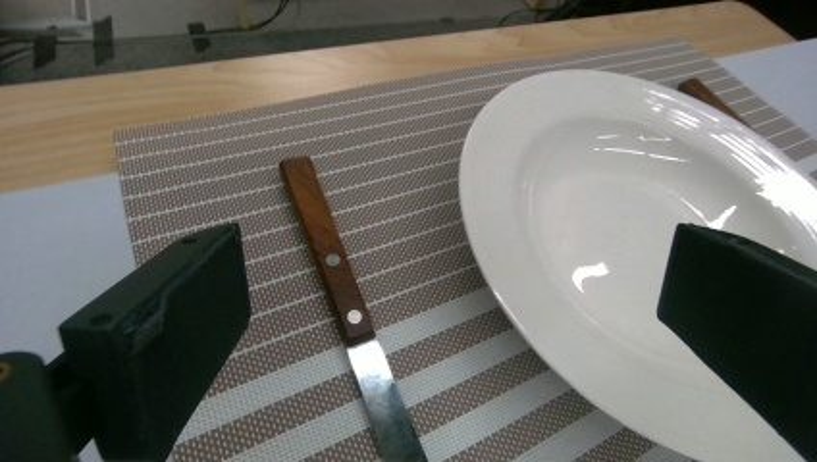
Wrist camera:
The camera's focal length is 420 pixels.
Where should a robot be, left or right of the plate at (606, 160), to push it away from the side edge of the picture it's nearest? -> Right.
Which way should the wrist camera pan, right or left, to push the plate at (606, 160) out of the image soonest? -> Left.
